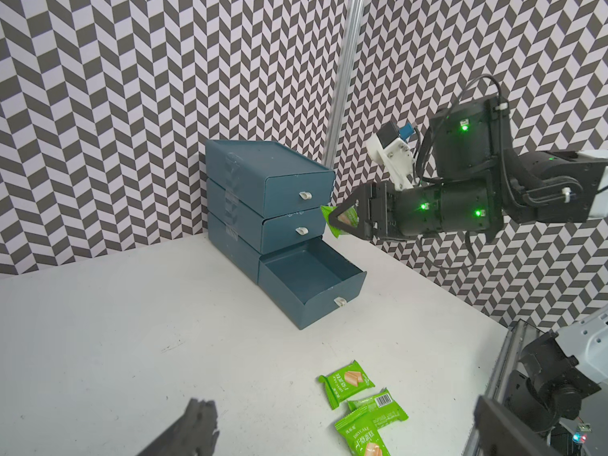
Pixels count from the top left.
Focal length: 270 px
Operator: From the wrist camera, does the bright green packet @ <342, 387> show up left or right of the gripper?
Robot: Right, no doubt.
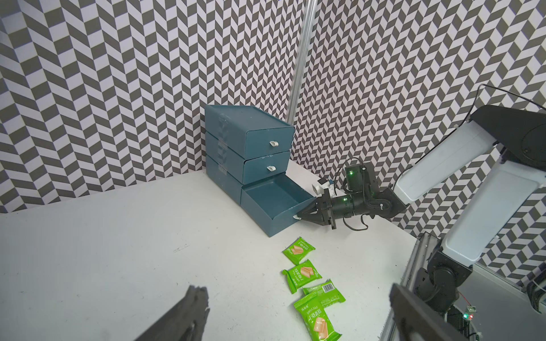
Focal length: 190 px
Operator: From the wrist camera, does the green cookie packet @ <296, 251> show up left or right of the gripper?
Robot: Right, no doubt.
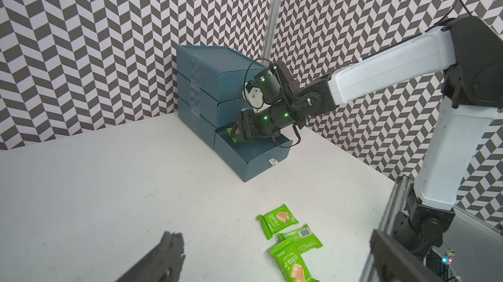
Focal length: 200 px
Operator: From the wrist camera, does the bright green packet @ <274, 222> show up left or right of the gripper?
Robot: Right, no doubt.
